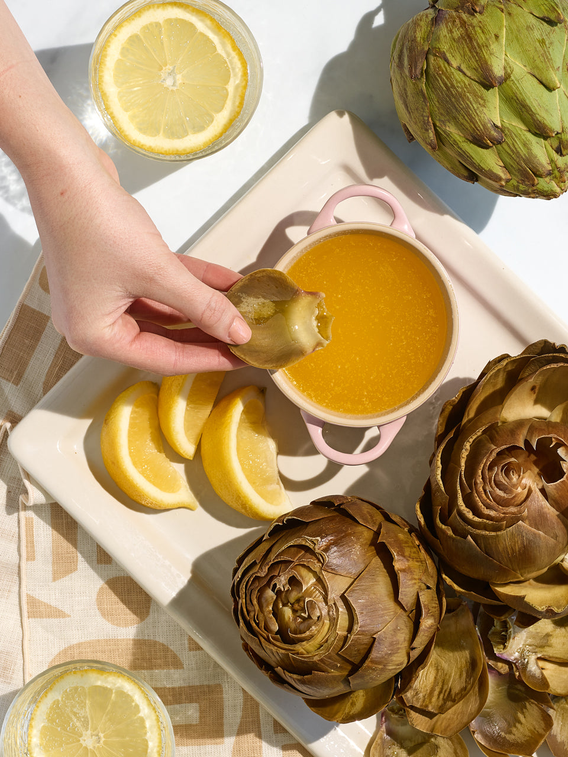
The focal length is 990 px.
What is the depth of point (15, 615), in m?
0.54
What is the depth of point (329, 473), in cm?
53.4
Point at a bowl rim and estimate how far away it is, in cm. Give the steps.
Pixel: (451, 322)
Endpoints: (367, 427), (384, 224)
Span in the image = √((384 - 367)² + (427 - 224)²) = 204 px
Actual span ≈ 10.1 cm
Distance = focal length × actual span / span in the image = 990 × 10.1 / 204 = 49.0 cm
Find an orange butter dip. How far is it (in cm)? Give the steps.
Pixel: (371, 323)
Endpoints: (370, 414), (371, 232)
Span in the image = √((371 - 370)² + (414 - 232)²) = 182 px
Actual span ≈ 9.2 cm
Distance = focal length × actual span / span in the image = 990 × 9.2 / 182 = 50.0 cm
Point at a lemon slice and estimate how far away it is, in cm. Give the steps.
Pixel: (244, 456)
Endpoints: (227, 395), (260, 519)
Span in the image = √((260 - 227)² + (519 - 395)²) = 128 px
Actual span ≈ 6.7 cm
Distance = focal length × actual span / span in the image = 990 × 6.7 / 128 = 51.8 cm
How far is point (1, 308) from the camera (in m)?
0.56
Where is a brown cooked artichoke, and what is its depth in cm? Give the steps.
Pixel: (337, 603)
Endpoints: (335, 720), (338, 496)
Span in the image = √((338 - 335)² + (720 - 496)²) = 224 px
Actual span ≈ 10.2 cm
Distance = focal length × actual span / span in the image = 990 × 10.2 / 224 = 45.1 cm
